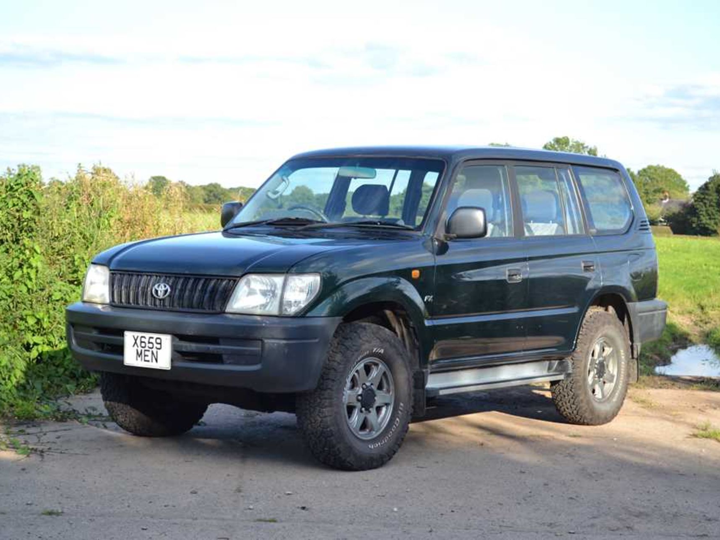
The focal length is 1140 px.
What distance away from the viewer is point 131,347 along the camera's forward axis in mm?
6625

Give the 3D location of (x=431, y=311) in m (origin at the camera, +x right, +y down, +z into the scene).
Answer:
(0.45, 0.26, 7.21)

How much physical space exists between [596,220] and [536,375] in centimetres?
153

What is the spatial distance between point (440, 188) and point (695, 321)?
1858cm

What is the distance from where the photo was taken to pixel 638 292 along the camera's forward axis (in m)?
9.25

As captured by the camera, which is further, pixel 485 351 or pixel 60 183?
pixel 60 183

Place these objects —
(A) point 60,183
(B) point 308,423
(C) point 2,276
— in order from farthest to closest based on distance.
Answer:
1. (A) point 60,183
2. (C) point 2,276
3. (B) point 308,423

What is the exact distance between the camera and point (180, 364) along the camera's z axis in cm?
644

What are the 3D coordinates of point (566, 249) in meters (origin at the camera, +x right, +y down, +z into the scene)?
(1.52, -0.15, 8.42)

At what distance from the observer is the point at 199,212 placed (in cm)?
1506

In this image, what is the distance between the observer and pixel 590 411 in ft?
28.4

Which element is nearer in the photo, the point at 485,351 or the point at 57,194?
the point at 485,351

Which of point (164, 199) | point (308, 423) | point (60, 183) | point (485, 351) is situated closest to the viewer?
point (308, 423)

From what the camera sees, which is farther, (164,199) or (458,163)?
(164,199)

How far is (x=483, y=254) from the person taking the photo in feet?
25.0

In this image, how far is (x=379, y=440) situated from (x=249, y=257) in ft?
4.39

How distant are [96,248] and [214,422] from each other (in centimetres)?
319

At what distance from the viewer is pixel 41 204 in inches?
417

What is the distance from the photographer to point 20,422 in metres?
8.24

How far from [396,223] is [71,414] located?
9.86 ft

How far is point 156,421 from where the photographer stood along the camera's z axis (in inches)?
299

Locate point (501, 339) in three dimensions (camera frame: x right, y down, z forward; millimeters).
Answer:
(959, 474, 7774)

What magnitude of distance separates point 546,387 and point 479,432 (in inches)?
118
